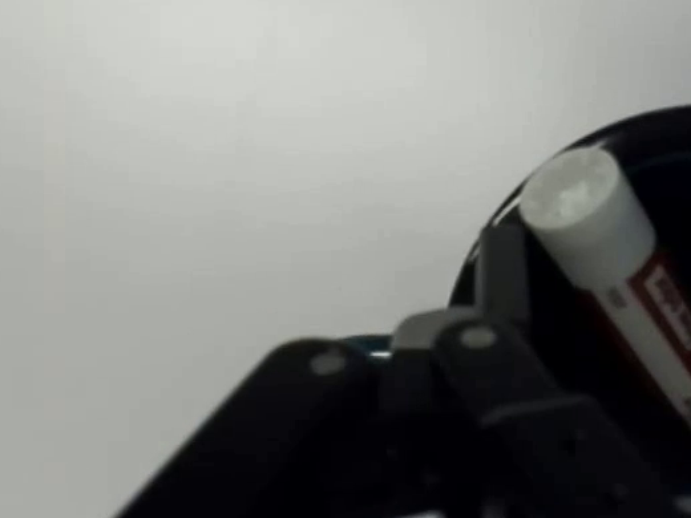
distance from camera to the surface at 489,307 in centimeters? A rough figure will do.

13

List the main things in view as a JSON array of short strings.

["robot gripper", "white cylinder with a red label", "black round container", "pale plain surface"]

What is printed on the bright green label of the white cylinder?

The label isn't green but red, and its lettering is too blurry to read.

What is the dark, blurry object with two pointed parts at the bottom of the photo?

It is the gripper the camera is mounted on.

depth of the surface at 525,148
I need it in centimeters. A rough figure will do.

27

